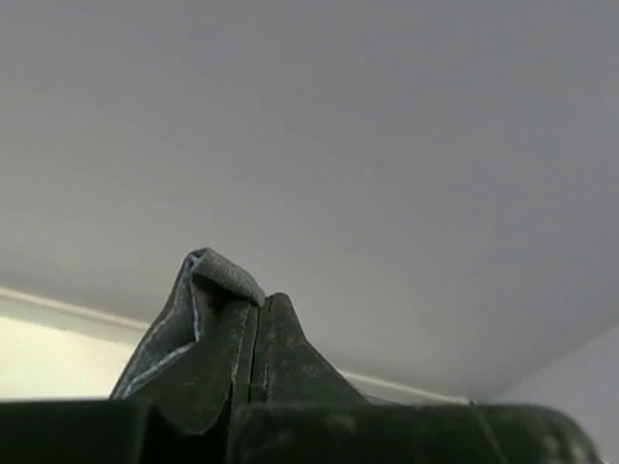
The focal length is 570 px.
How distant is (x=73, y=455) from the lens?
32 millimetres

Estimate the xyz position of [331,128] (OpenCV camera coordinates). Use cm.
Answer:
(1.8, -8.9, 49.2)

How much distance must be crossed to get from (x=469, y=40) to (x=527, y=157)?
15.8 cm

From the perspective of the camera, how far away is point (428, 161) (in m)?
0.54

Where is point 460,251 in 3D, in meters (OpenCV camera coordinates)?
(0.169, 0.021, 0.649)

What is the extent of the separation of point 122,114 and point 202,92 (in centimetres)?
6.6

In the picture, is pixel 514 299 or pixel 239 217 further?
pixel 514 299

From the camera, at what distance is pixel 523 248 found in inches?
26.18

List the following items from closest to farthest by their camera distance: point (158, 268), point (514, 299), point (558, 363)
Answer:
point (158, 268)
point (514, 299)
point (558, 363)

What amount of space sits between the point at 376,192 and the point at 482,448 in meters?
0.53

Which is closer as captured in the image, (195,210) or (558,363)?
(195,210)

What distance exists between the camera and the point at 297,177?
0.53 meters

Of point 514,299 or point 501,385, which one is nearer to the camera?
point 514,299

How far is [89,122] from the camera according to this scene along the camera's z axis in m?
0.45

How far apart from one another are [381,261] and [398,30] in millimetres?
275

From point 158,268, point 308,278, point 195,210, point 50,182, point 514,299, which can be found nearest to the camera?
point 50,182

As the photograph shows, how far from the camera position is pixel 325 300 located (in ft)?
2.21

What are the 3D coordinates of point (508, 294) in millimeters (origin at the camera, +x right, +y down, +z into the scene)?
(251, 80, 732)

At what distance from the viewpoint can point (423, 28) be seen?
0.44m

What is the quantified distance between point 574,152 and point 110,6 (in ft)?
1.44

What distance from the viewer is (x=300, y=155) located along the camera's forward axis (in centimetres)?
50.8

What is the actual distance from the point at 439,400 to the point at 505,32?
0.62 m

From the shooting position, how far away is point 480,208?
1.978 ft
